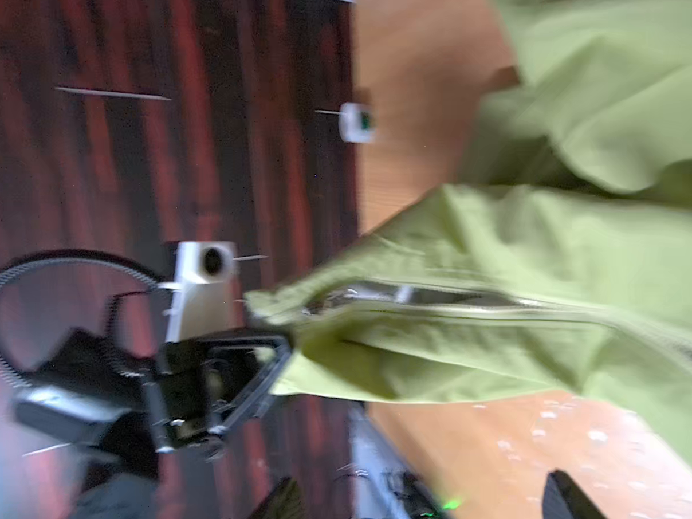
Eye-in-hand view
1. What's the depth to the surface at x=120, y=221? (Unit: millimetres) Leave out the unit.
627
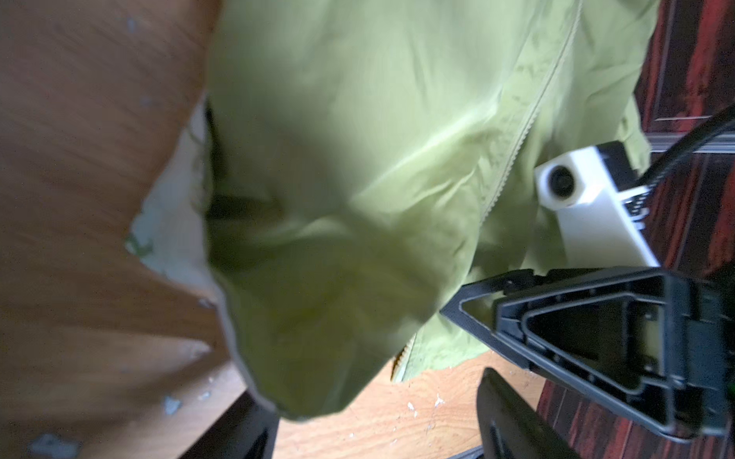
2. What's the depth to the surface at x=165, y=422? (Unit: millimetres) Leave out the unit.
91
